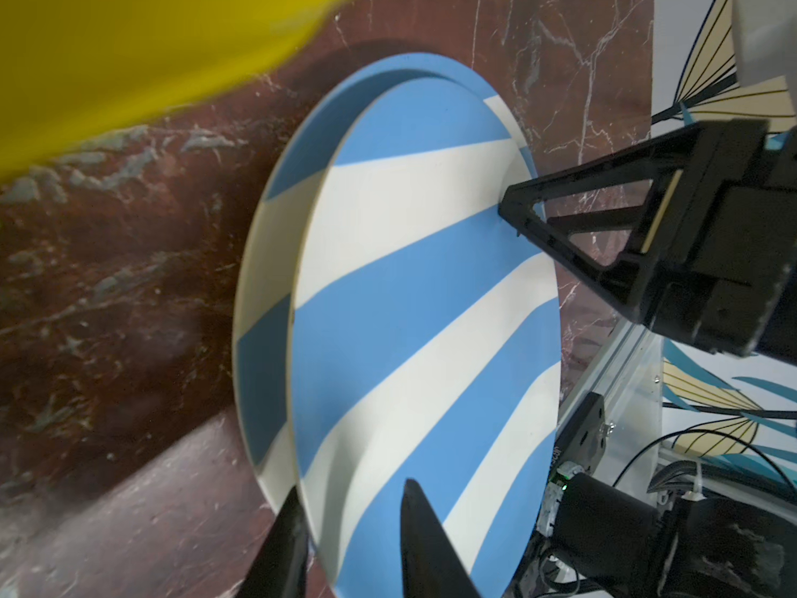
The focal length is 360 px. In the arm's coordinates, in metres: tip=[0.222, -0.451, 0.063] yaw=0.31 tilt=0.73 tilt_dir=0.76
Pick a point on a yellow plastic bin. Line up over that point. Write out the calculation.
Yellow plastic bin: at (7, 50)
Spot straight below the gripper: (268, 420)
Gap right in the picture ≈ -0.057 m
Gap up in the picture ≈ 0.099 m
Picture right, in the arm's axes = (cos(yaw), sin(yaw)) = (cos(0.31), sin(0.31)) = (0.952, 0.305)
Picture up, in the arm's axes = (-sin(yaw), cos(yaw)) = (-0.305, 0.952)
Move = gap right × picture right + gap up × picture up = -0.057 × (0.952, 0.305) + 0.099 × (-0.305, 0.952) = (-0.084, 0.077) m
Target = tip + move = (0.222, -0.451) + (-0.084, 0.077) = (0.138, -0.374) m
Length of the move = √((-0.084)² + 0.077²) = 0.114 m
Lined up already (within 0.02 m)? 0.114 ≥ 0.02, so no
